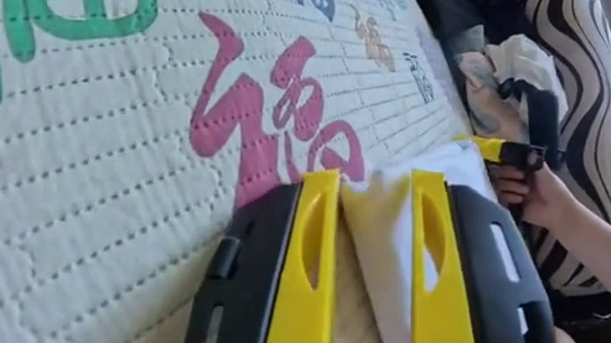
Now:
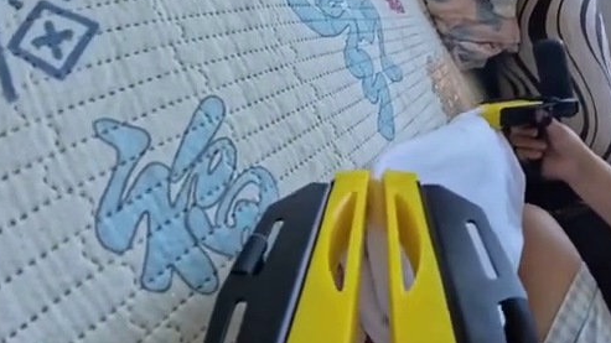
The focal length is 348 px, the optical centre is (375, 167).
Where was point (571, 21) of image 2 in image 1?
[608, 147]
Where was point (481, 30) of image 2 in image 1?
hidden
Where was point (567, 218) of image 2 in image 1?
[581, 329]
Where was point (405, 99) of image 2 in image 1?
hidden
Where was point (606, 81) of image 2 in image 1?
out of view
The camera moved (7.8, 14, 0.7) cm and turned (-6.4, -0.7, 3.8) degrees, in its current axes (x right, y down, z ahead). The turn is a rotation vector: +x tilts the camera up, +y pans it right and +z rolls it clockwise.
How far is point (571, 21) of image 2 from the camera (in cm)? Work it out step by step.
Same point in image 1: (608, 147)
Lens distortion: too large to triangulate
Depth by eye ≈ 55.3 cm
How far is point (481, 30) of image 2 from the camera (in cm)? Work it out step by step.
Same point in image 1: hidden, so can't triangulate
Depth by eye ≈ 54.2 cm
